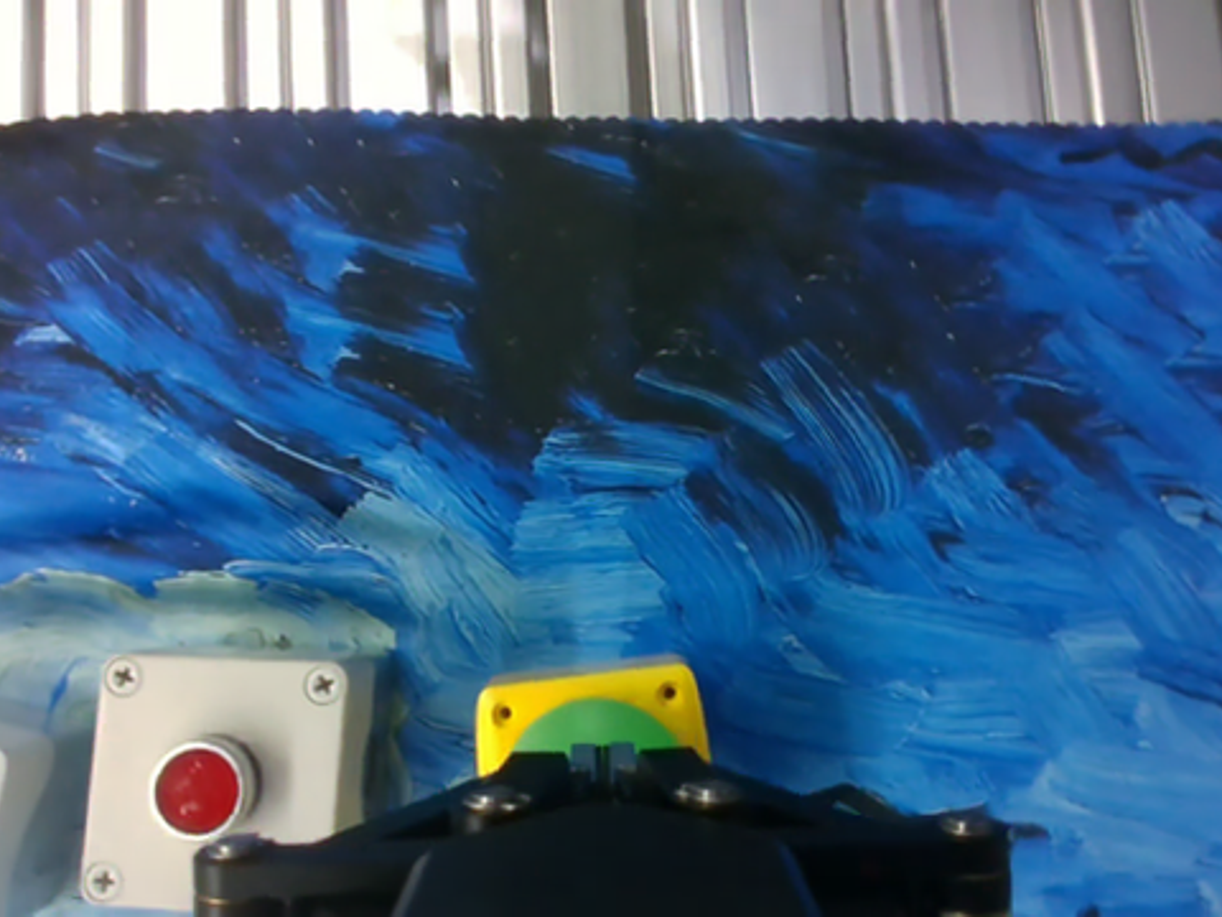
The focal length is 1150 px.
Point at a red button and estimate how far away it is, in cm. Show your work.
Location: (199, 793)
Endpoints: (155, 807), (243, 773)
Apparent span = √((243 - 155)² + (807 - 773)²) = 94 px
Physical span ≈ 2.7 cm
Depth = focal length · physical span / apparent span = 1150 · 2.7 / 94 = 33.0 cm
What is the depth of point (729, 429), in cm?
43.9
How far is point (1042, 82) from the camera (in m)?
0.461
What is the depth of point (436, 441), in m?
0.437
